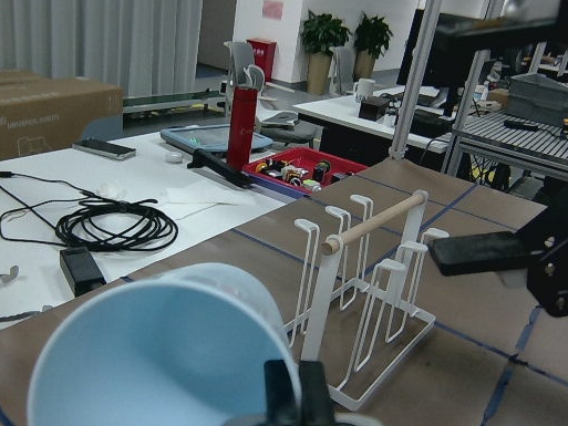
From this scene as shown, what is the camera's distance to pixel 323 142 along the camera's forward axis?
7.485 ft

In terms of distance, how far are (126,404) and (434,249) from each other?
0.522 feet

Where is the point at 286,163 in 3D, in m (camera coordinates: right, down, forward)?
(0.006, -0.135, 1.385)

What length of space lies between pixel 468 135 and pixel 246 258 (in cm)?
131.0

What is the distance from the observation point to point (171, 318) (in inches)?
8.50

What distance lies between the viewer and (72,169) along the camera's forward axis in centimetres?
122.9

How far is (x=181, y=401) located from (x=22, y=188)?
3.423ft

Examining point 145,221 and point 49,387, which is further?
point 145,221

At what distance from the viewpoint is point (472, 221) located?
111.0cm

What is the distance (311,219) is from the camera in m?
0.98

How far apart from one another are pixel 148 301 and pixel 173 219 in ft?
2.88

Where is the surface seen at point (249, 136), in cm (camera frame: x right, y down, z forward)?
(-9.2, -20.5, 137.3)

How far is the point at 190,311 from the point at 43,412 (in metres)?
0.07

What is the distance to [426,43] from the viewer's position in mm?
1286

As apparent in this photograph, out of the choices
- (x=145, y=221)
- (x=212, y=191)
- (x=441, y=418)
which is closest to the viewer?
(x=441, y=418)

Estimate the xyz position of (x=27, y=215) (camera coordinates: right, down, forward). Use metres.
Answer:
(-0.506, 0.004, 0.992)

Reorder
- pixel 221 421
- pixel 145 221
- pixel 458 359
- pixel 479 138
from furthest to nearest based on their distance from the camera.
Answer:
pixel 479 138 → pixel 145 221 → pixel 458 359 → pixel 221 421

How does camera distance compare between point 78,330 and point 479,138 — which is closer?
point 78,330

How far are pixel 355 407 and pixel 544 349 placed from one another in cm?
32.3

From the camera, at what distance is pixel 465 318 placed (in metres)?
0.76

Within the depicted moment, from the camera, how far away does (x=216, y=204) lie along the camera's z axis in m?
1.17

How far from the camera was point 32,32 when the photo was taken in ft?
11.34
